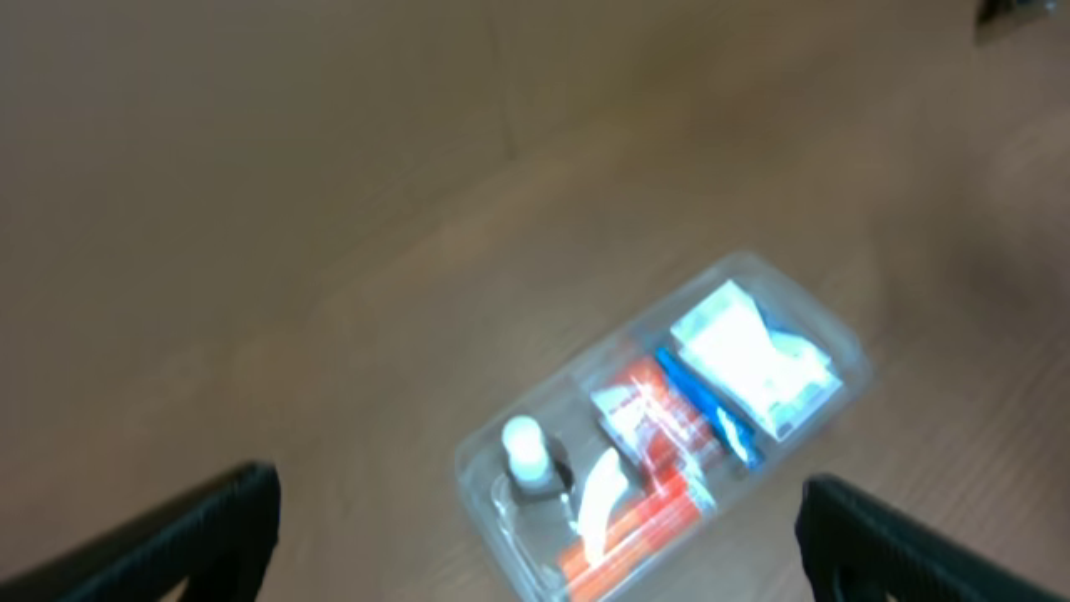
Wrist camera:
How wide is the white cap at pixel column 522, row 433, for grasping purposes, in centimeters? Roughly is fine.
about 3 centimetres
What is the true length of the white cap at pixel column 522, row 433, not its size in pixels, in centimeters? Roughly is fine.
about 5 centimetres
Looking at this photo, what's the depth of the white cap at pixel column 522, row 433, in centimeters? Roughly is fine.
about 40 centimetres
